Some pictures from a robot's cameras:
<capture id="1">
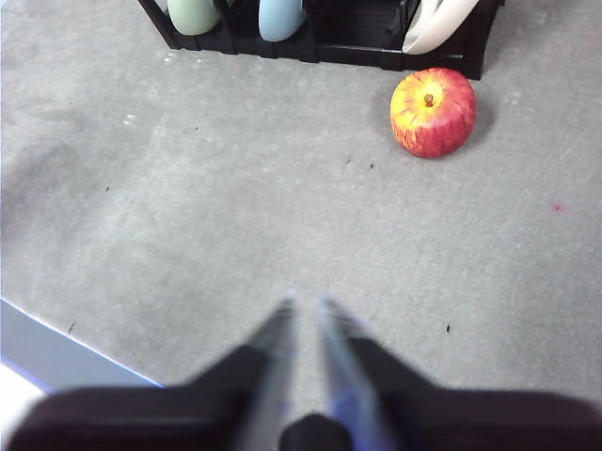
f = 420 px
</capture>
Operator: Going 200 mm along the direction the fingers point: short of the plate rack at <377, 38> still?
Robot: Yes
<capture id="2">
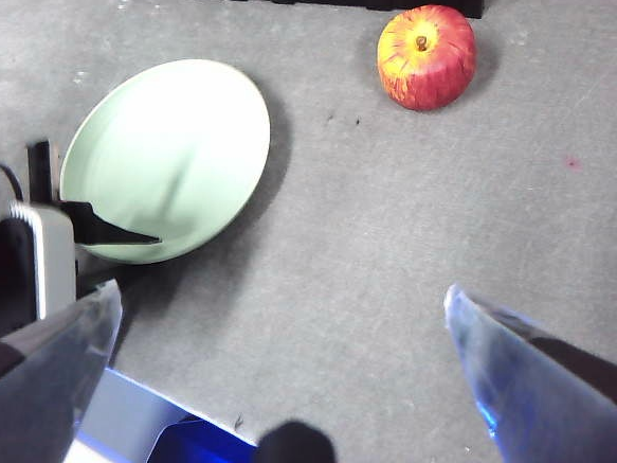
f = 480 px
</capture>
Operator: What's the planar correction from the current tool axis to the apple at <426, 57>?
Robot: Right: 98 mm, up: 49 mm
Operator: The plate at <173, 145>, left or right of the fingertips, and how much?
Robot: Left: 104 mm
